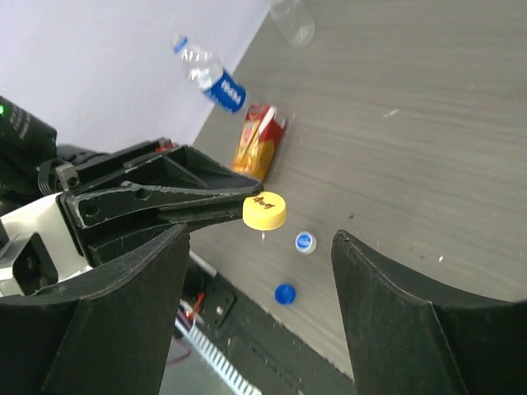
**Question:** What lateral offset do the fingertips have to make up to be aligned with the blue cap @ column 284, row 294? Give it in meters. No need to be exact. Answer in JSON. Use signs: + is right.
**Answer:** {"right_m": 0.03}

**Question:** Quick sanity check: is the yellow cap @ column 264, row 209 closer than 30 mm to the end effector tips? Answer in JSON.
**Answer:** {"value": false}

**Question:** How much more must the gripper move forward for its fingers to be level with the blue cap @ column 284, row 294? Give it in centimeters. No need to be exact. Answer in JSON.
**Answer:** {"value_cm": 12}

